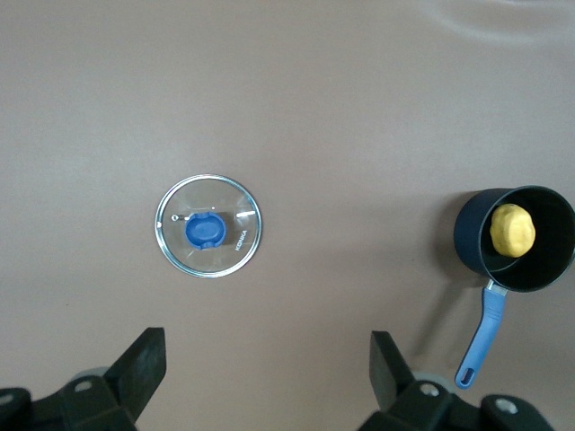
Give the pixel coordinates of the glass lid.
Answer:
[208, 237]

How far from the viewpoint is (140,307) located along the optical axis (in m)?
0.59

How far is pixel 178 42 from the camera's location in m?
0.55

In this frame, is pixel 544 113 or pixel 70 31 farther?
pixel 544 113

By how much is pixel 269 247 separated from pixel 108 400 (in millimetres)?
495

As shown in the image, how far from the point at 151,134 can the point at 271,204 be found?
0.740ft

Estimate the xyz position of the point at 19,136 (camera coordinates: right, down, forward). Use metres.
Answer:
(-0.426, -0.130, 0.543)

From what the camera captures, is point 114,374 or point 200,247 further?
point 200,247

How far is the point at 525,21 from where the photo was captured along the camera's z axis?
1.957ft

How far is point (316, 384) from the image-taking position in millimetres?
630

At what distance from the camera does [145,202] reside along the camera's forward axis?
22.48 inches

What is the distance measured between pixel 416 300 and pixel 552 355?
30.2 centimetres

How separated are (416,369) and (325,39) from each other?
23.86 inches

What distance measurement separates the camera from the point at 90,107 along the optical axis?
0.55m

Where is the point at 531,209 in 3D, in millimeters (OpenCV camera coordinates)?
(414, -17, 593)

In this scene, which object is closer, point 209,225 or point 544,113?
point 209,225

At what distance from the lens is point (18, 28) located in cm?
52.8

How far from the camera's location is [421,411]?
9.5 centimetres
